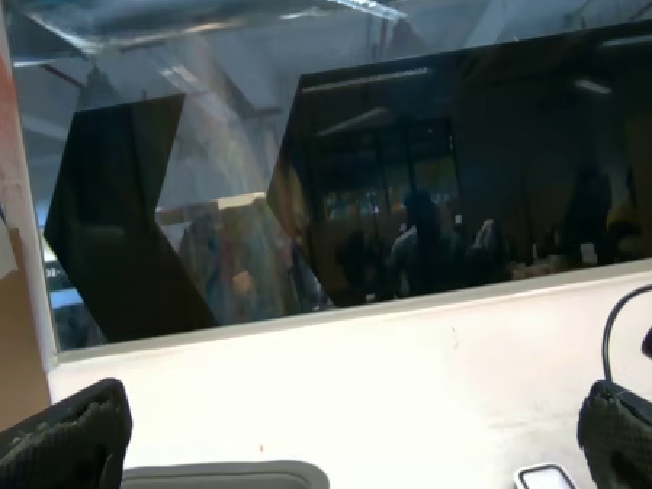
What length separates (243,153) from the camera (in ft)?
2.799

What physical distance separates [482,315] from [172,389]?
0.558m

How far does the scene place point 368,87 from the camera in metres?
0.831

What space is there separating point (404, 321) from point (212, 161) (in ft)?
1.453

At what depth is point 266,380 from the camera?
0.831 meters

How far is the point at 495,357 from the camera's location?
79.4cm

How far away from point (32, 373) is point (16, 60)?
56.2cm

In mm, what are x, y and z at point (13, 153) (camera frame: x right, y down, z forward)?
(-547, -161, 849)

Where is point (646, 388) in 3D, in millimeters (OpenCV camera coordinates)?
(548, 246, 772)

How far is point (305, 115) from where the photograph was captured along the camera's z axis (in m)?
0.842

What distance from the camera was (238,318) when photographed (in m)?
0.864

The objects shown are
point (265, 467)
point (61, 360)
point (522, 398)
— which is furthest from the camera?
point (61, 360)

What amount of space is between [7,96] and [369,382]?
32.11 inches

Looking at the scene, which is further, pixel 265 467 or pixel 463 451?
pixel 463 451

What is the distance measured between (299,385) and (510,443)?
1.232ft

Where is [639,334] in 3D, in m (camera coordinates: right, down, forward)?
(0.535, 0.154, 0.773)

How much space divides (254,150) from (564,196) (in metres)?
0.556

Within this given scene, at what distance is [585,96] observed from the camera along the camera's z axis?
2.638 ft

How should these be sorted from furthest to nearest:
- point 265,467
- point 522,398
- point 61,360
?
point 61,360 > point 522,398 > point 265,467

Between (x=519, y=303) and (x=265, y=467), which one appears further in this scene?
(x=519, y=303)

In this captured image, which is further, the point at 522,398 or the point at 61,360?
the point at 61,360

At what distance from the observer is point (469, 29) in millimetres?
814

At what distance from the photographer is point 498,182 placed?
820mm
